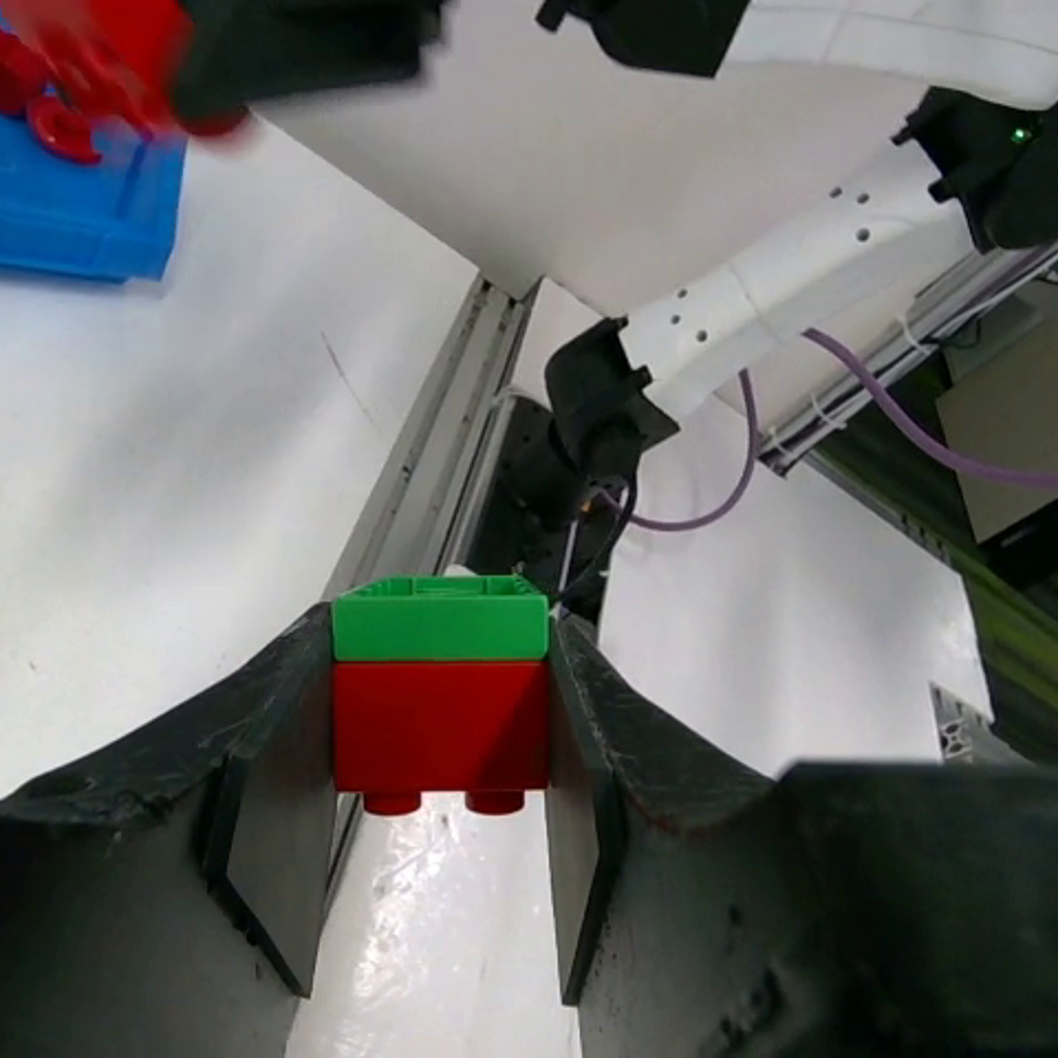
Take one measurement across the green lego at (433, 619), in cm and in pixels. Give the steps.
Real size ≈ 3.2 cm
Endpoints: (331, 619), (547, 619)
Apparent size = 547 - 331 = 216 px
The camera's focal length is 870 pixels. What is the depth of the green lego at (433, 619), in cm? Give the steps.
Distance = focal length × real size / apparent size = 870 × 3.2 / 216 = 12.9 cm
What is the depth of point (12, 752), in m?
0.380
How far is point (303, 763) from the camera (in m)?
0.112
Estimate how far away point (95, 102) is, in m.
0.206
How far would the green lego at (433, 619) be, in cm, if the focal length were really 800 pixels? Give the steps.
Distance = focal length × real size / apparent size = 800 × 3.2 / 216 = 11.9 cm
